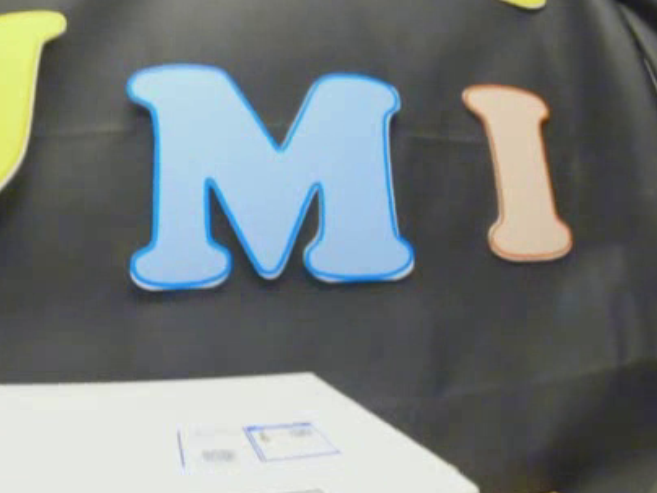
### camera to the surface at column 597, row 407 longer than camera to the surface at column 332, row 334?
yes

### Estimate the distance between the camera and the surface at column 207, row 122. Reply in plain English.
Its depth is about 60.8 centimeters.

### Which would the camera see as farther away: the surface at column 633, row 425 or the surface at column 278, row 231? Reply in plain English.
The surface at column 633, row 425 is further away.

